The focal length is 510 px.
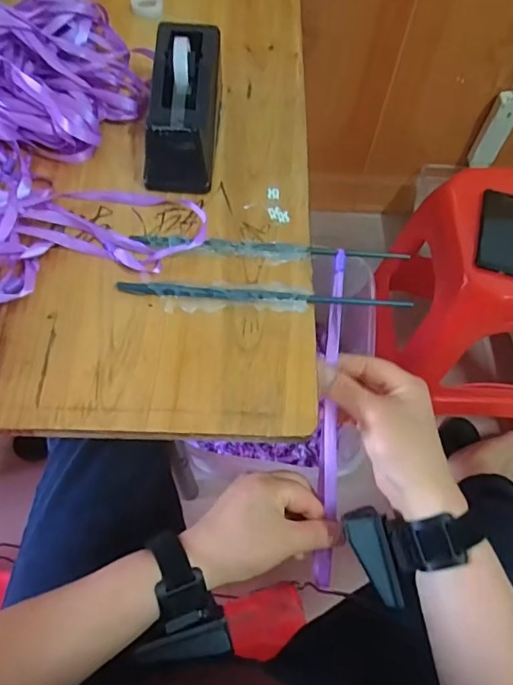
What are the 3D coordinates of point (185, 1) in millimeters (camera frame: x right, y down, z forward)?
(-85, -405, 603)

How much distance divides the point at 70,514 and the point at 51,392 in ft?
0.63

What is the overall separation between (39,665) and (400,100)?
1.15 metres

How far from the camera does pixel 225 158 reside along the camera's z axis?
478 millimetres

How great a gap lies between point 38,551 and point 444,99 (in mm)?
1134

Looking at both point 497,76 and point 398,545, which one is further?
point 497,76

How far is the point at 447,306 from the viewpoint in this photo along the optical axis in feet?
2.63

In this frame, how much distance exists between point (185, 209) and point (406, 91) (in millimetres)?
844

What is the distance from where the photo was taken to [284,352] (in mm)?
391

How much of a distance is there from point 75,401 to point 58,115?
254 mm

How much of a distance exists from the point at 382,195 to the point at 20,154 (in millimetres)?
1077

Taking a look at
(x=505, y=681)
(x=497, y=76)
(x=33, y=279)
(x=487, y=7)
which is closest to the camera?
(x=505, y=681)

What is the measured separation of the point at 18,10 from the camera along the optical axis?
495 mm

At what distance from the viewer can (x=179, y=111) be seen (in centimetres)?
41.6

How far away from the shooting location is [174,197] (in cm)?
44.8

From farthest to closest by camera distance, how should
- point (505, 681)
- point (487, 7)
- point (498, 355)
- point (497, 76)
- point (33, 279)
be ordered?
point (498, 355)
point (497, 76)
point (487, 7)
point (33, 279)
point (505, 681)

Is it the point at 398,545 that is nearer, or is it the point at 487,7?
the point at 398,545

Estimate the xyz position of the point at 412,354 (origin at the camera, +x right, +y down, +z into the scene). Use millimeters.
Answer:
(281, 22, 912)

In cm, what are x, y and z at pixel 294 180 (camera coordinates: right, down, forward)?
(3.6, -15.3, 47.7)

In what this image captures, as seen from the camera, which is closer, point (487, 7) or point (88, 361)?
point (88, 361)

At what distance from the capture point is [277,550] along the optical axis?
1.271ft

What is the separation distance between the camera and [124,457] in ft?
1.72

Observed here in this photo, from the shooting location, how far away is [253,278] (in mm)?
420
